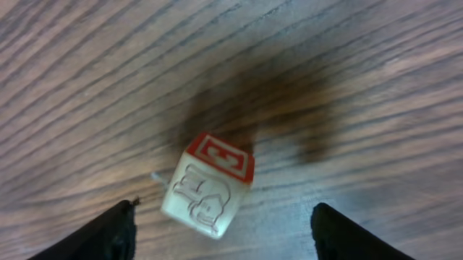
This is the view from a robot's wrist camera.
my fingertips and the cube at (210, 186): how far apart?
Looks like 0.6 in.
